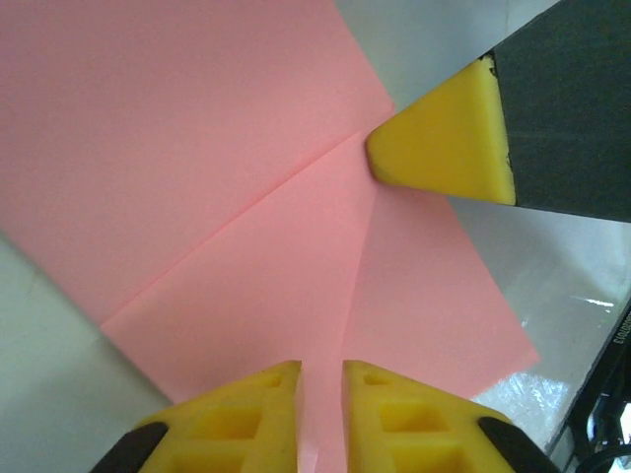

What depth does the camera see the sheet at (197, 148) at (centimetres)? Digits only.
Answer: 10.1
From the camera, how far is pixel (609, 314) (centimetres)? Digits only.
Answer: 28.7
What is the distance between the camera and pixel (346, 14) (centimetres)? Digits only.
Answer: 12.6
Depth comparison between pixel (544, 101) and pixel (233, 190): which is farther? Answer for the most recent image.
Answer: pixel (233, 190)
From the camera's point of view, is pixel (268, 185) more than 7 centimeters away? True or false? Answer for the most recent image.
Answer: true
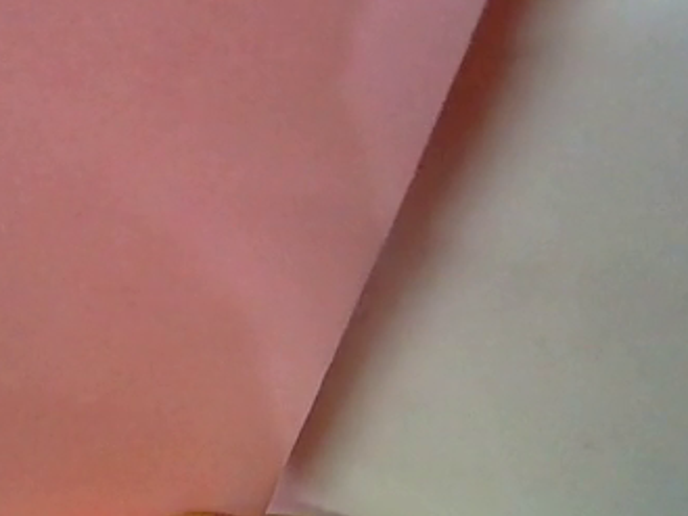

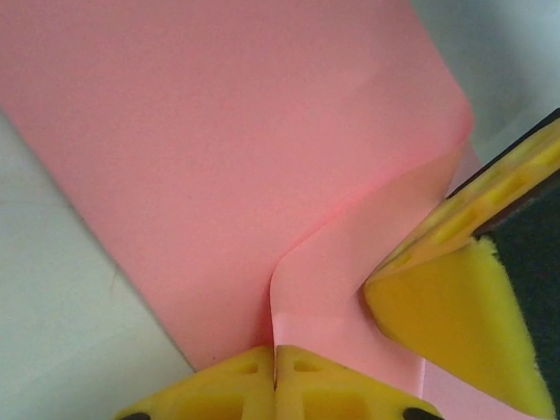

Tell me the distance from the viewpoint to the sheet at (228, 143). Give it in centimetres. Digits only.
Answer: 9.1
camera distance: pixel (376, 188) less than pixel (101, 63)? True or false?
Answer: false
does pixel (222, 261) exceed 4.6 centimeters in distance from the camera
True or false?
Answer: true
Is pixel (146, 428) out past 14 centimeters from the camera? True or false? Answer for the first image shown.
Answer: false
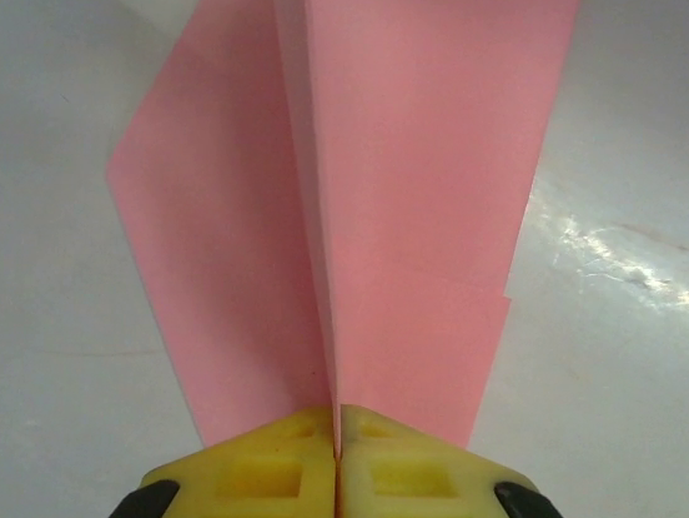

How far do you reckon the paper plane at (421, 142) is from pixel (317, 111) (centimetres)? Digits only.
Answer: 2.7
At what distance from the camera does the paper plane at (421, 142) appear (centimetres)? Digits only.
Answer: 11.8
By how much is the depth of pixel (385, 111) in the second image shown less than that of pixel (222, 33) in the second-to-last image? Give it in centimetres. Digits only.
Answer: 2.6
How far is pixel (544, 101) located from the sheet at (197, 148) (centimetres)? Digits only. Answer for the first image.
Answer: 8.4
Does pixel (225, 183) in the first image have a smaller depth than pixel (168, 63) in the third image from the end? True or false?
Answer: false
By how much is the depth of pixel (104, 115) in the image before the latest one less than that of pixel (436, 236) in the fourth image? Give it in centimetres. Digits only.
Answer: 3.1
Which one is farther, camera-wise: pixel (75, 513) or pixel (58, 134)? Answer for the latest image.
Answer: pixel (58, 134)
